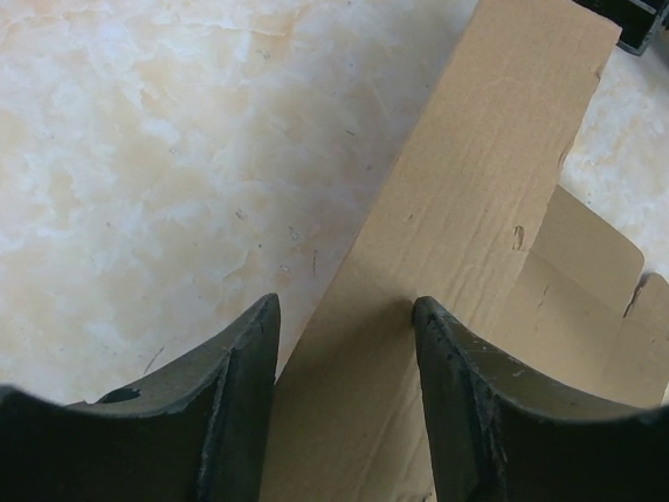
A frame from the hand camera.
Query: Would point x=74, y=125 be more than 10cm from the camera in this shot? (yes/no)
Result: yes
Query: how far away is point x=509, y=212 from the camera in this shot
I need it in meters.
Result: roughly 0.164m
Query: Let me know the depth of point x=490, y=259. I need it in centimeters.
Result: roughly 16.1cm
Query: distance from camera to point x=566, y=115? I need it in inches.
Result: roughly 6.9in
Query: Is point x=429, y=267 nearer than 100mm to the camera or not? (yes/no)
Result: no
